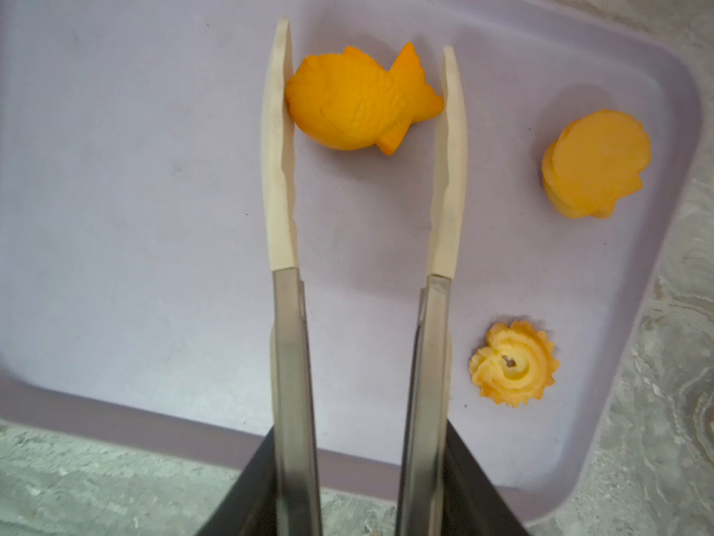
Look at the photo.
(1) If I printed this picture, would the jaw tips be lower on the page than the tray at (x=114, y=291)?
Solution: Yes.
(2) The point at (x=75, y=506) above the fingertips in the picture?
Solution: No.
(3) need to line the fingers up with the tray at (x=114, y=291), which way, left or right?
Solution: Left for the tray.
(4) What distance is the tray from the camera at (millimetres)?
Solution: Somewhere near 142 mm.
